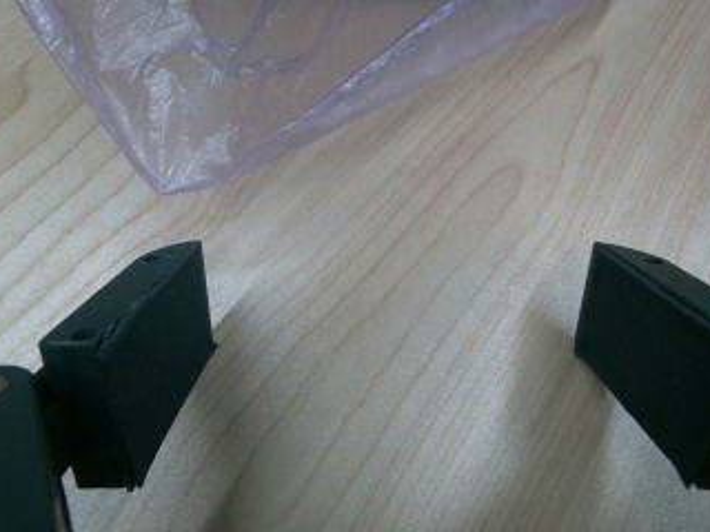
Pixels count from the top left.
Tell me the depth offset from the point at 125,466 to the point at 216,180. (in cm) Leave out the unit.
5.6
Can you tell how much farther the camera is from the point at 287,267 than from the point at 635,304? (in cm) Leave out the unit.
3.5
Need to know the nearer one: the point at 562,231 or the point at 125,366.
point at 125,366
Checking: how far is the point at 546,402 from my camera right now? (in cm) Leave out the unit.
9.6
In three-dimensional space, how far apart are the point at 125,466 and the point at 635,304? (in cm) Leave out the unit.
7.9
